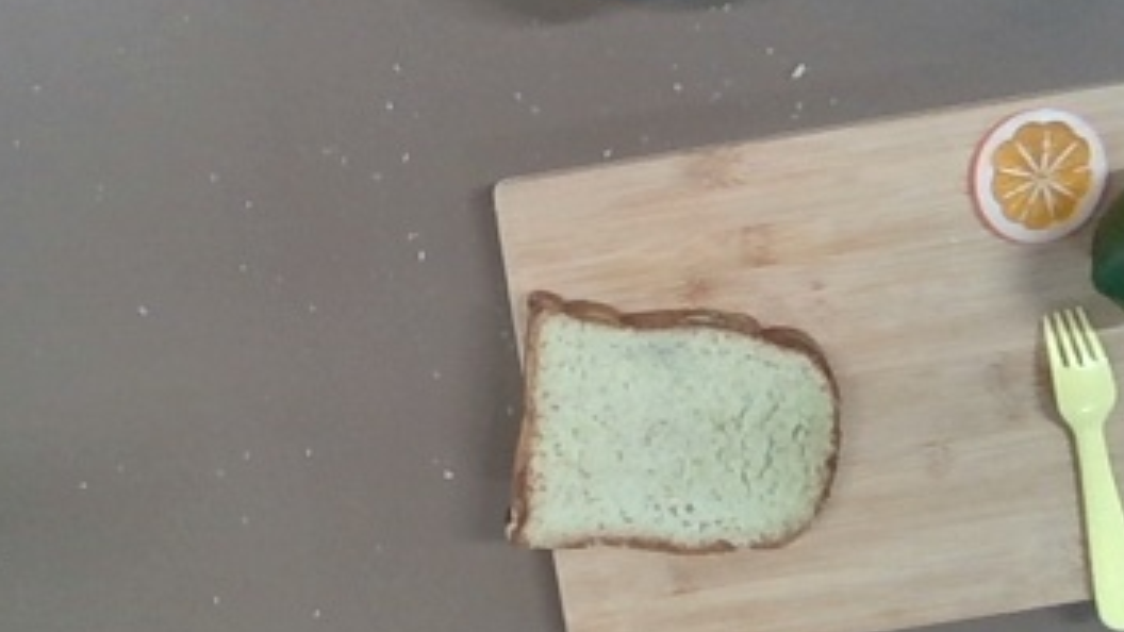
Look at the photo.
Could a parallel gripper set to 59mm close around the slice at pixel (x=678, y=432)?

no

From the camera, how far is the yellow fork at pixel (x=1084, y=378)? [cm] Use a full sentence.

The z-distance from the camera to the yellow fork at pixel (x=1084, y=378) is 54.0cm.

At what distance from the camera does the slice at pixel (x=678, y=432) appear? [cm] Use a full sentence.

Along the camera's viewing axis, the slice at pixel (x=678, y=432) is 54.5cm out.

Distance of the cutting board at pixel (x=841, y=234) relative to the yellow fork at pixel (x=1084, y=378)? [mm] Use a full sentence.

A string stretched from the yellow fork at pixel (x=1084, y=378) to the cutting board at pixel (x=841, y=234) would measure 124mm.

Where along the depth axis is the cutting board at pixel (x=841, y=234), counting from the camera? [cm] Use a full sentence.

The range from the camera to the cutting board at pixel (x=841, y=234) is 54.1cm.

